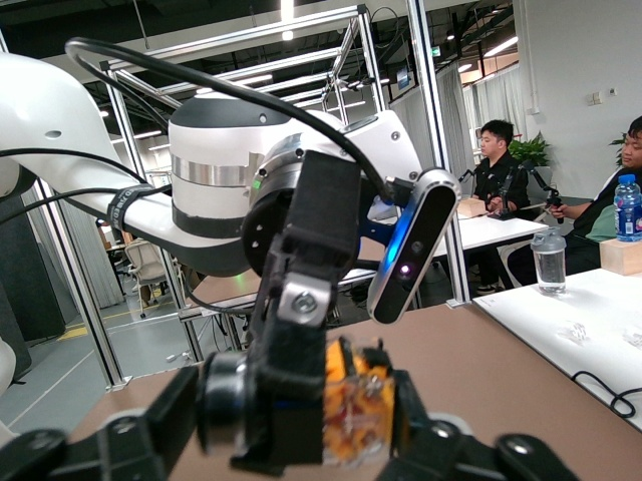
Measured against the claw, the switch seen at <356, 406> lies right.
